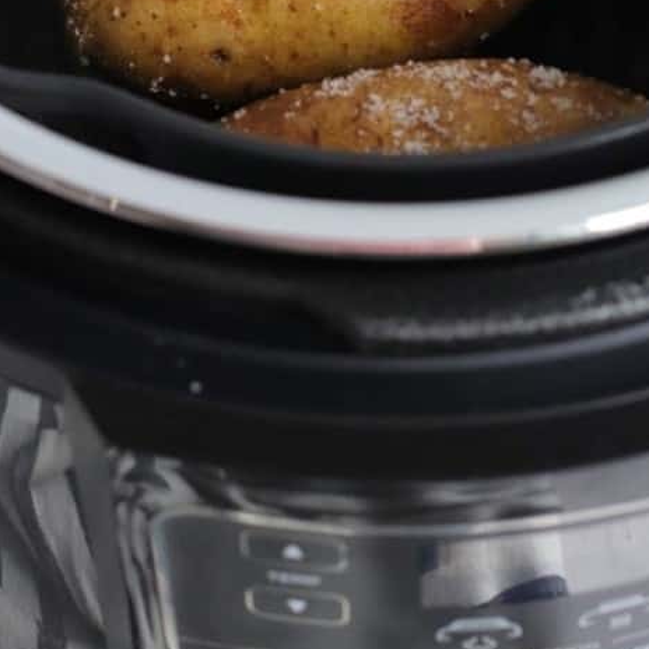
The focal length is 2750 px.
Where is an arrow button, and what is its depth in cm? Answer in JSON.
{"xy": [295, 551], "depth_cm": 51.4}
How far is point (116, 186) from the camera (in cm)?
50.4
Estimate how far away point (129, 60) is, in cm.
65.4
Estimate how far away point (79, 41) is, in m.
0.66
